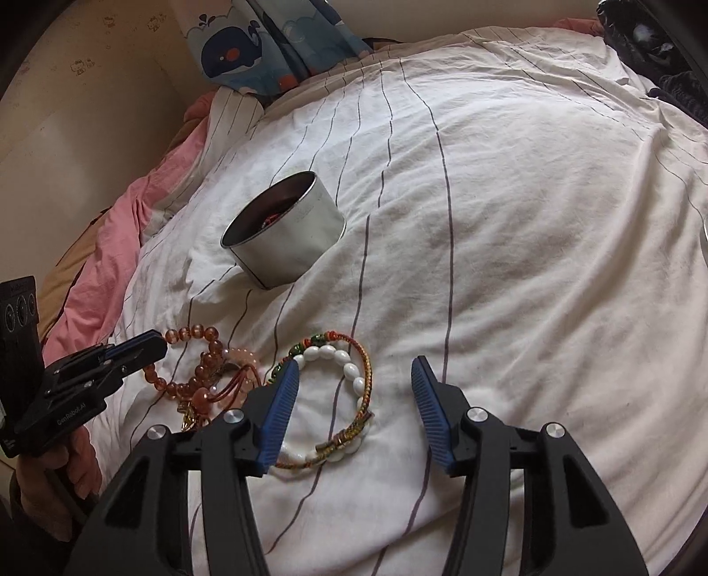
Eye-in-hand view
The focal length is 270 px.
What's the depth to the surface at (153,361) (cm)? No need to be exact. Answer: 15cm
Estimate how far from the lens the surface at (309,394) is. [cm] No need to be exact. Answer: 14cm
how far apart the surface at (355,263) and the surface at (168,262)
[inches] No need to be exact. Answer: 12in
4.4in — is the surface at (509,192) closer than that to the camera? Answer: Nope
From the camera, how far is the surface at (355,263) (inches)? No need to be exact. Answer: 7in
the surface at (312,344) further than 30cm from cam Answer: Nope
